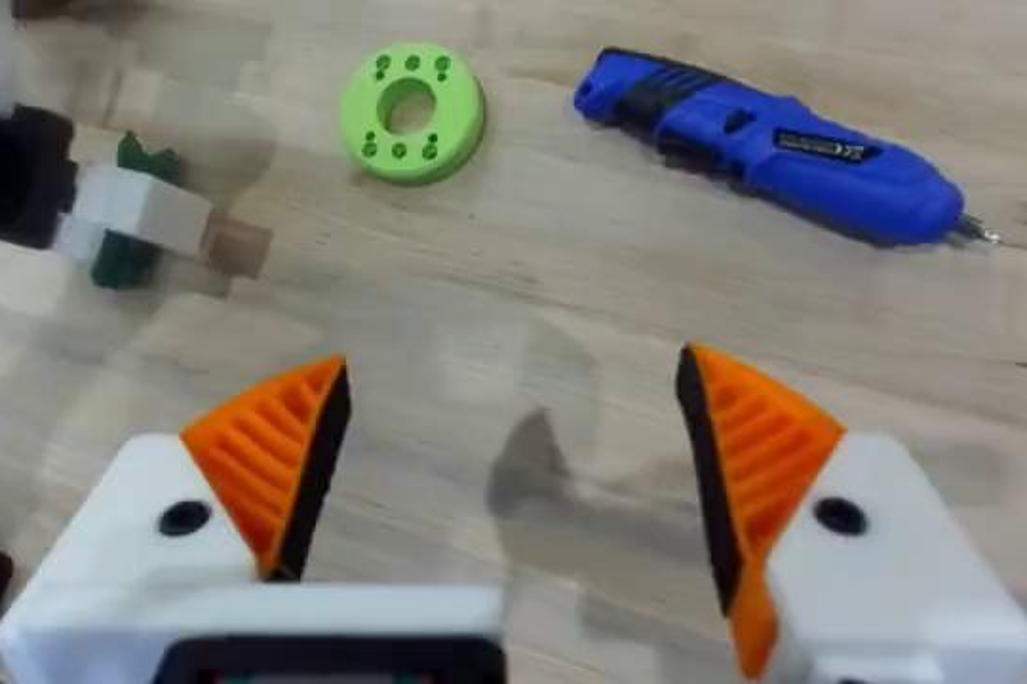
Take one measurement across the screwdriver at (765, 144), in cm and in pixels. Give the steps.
Real size: about 23.3 cm
Edges: (586, 72), (995, 238)
Size in pixels = sqrt((995 - 586)^2 + (238 - 72)^2) = 441 px
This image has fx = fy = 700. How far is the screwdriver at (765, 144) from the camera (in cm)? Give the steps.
Distance from the camera = focal length * real size / size in pixels = 700 * 23.3 / 441 = 37.0 cm
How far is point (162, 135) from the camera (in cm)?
48.3
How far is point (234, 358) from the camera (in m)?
0.444
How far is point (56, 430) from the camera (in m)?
0.463
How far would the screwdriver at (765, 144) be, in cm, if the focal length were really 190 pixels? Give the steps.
Distance from the camera = focal length * real size / size in pixels = 190 * 23.3 / 441 = 10.0 cm
